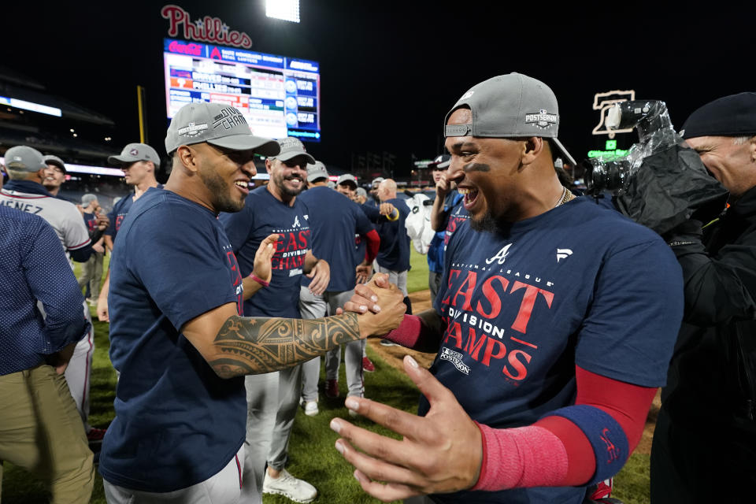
> Find the distance between the camera rain cover and the camera.
1) 3742 mm 2) 825 mm 3) 1758 mm 4) 7969 mm
2) 825 mm
> How far from the camera would you say the navy blue t-shirt at (159, 357) is?
1) 3397 mm 2) 1416 mm 3) 2193 mm 4) 914 mm
4) 914 mm
> When you look at this photo, can you tell me which of the two, the gray championship cap at (509, 110) or the red compression arm sleeve at (561, 439), is positioned farther away from the camera that took it?
1) the red compression arm sleeve 2) the gray championship cap
2) the gray championship cap
> What's the length of the vector from the gray championship cap at (509, 110) to the navy blue t-shirt at (159, 357)?
1) 884 mm 2) 521 mm
1) 884 mm
> how far away is the camera rain cover at (671, 190) from the red compression arm sleeve at (561, 439)
1) 281 mm 2) 553 mm
2) 553 mm
